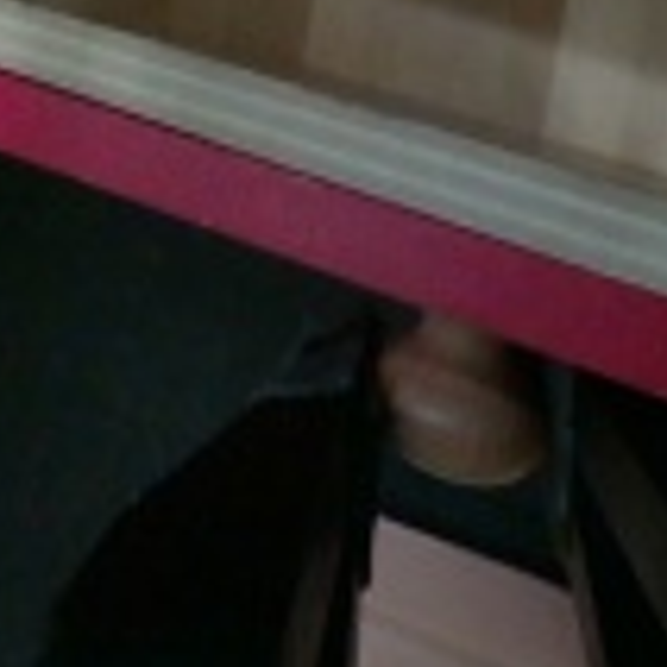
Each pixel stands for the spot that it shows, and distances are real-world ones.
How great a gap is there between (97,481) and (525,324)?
152 millimetres

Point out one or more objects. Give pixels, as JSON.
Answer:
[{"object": "small tan knob", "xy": [456, 412]}]

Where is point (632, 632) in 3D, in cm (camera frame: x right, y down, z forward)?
(3.5, 2.6, 11.4)

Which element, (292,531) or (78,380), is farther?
(78,380)

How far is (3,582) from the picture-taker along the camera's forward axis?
0.23 meters

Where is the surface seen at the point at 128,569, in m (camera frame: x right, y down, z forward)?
(-0.016, 0.014, 0.083)

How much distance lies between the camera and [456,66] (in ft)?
0.56

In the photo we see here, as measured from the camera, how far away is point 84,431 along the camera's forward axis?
21.8 cm

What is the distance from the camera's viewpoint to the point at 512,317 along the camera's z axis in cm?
8.3

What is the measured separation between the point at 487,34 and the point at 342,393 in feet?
0.25

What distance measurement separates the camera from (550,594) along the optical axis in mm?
171

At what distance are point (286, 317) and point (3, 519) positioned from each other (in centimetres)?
7.9

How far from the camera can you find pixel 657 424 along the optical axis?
0.10m

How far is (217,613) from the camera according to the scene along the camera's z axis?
7.8cm

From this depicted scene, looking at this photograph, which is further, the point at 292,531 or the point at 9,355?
the point at 9,355

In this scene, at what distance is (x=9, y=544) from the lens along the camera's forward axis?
0.23 m

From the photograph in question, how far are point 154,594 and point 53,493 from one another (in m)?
0.15
